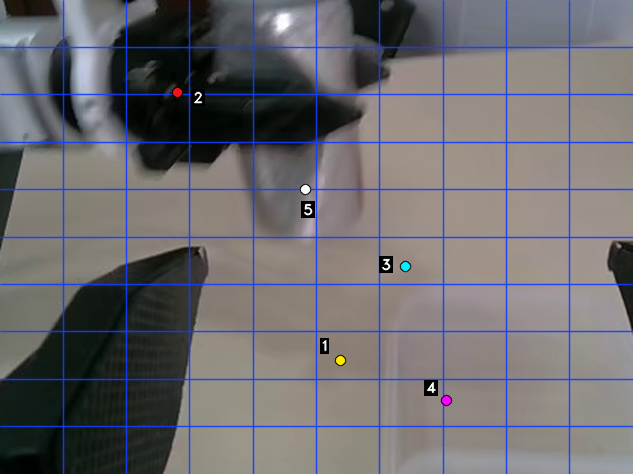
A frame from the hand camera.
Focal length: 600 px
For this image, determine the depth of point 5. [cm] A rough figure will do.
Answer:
26cm
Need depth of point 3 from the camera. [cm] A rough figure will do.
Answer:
37cm
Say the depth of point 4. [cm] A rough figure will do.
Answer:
27cm
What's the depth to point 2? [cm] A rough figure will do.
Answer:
23cm
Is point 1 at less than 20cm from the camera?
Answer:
no
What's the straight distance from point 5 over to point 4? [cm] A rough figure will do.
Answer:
12cm
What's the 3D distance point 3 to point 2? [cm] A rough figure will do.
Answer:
19cm
